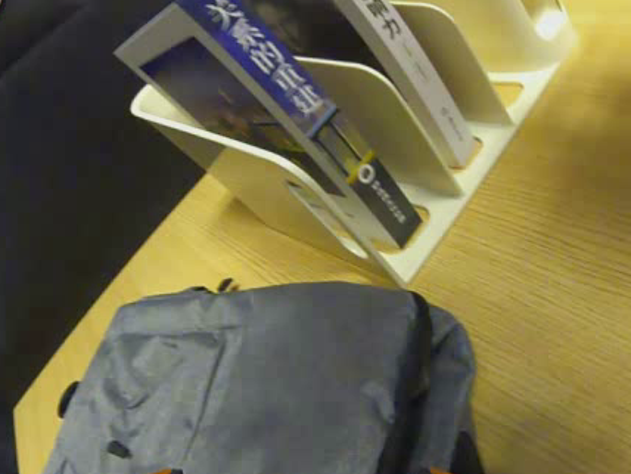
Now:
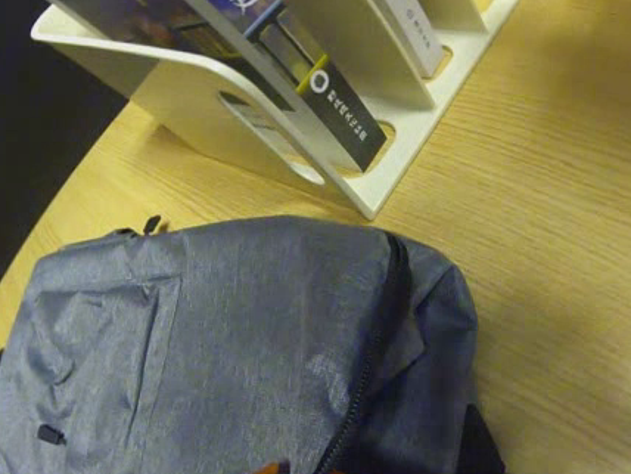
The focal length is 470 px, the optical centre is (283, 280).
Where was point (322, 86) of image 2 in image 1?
[368, 177]
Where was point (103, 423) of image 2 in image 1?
[167, 440]
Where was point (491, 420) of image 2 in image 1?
[482, 449]
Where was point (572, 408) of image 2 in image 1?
[549, 441]
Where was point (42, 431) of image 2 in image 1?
[110, 446]
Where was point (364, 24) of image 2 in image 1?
[402, 125]
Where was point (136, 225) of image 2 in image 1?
[210, 284]
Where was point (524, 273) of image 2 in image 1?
[519, 332]
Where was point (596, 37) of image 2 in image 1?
[605, 125]
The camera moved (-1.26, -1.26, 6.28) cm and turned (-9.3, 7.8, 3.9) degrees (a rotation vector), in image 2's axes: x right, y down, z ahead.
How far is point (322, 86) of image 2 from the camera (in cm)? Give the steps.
Match in image 1: (368, 177)
Lens distortion: too large to triangulate
Depth ≈ 23.2 cm
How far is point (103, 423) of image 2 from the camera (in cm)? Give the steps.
Match in image 1: (167, 440)
Lens distortion: too large to triangulate
Depth ≈ 25.4 cm
